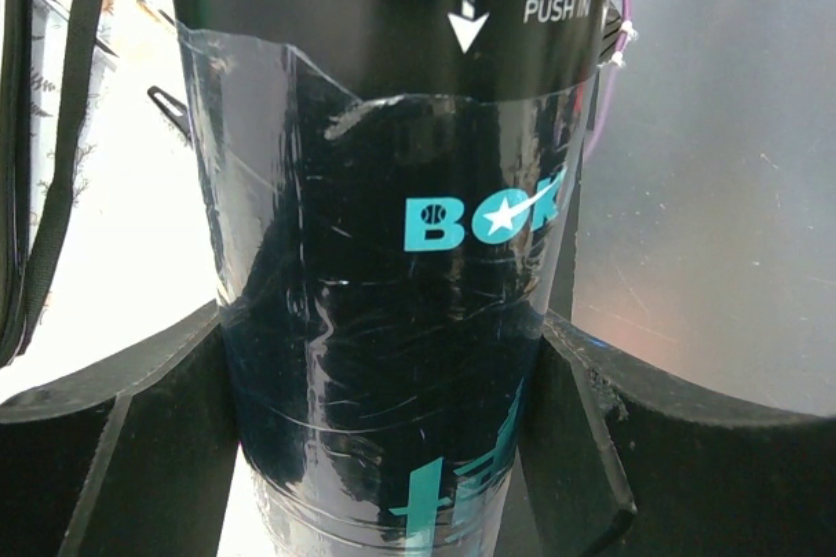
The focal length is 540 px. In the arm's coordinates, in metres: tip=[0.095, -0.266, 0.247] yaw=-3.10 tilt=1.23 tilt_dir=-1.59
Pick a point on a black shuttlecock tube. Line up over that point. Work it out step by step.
Black shuttlecock tube: pixel (383, 310)
Spot straight below the gripper: (379, 296)
Gap right in the image ≈ -0.011 m
Gap up in the image ≈ -0.019 m
Image right, in the arm's axes = (cos(yaw), sin(yaw)) = (cos(-3.10), sin(-3.10)) = (-0.999, -0.042)
Image up, in the arm's axes = (-sin(yaw), cos(yaw)) = (0.042, -0.999)
Move = gap right · image right + gap up · image up = -0.011 · (-0.999, -0.042) + (-0.019) · (0.042, -0.999) = (0.010, 0.019) m
New position = tip + move = (0.095, -0.266) + (0.010, 0.019) = (0.105, -0.247) m
Length of the move = √(0.010² + 0.019²) = 0.021 m
Already lined up (within 0.02 m)? 0.021 ≥ 0.02, so no
